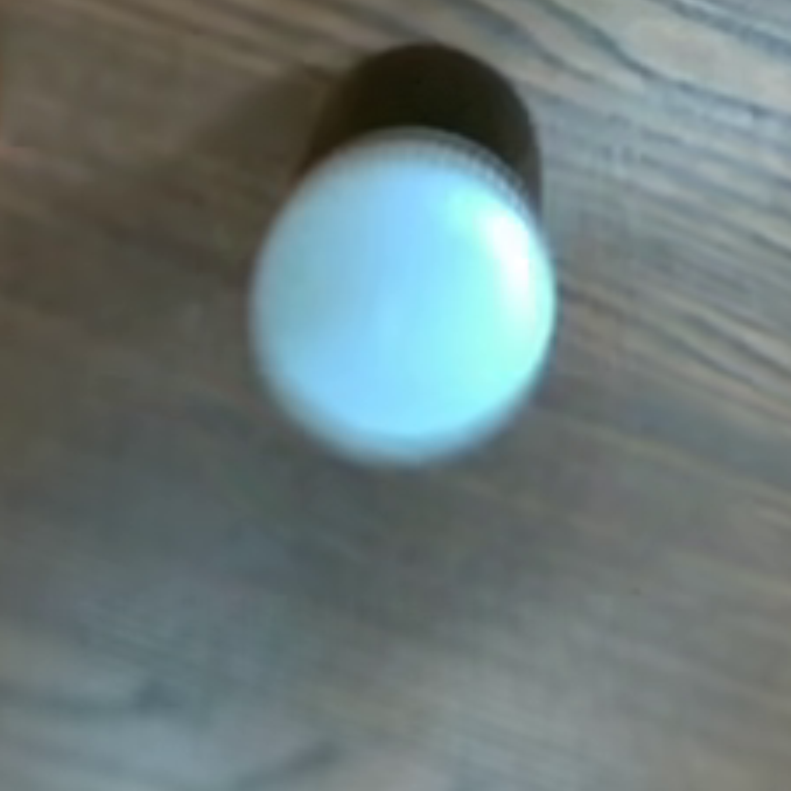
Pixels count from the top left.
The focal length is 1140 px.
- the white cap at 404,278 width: 3 cm
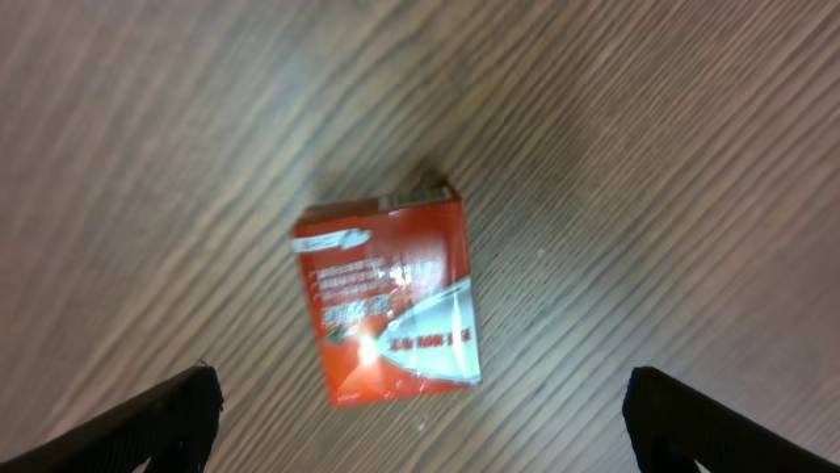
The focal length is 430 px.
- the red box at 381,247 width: 7 cm
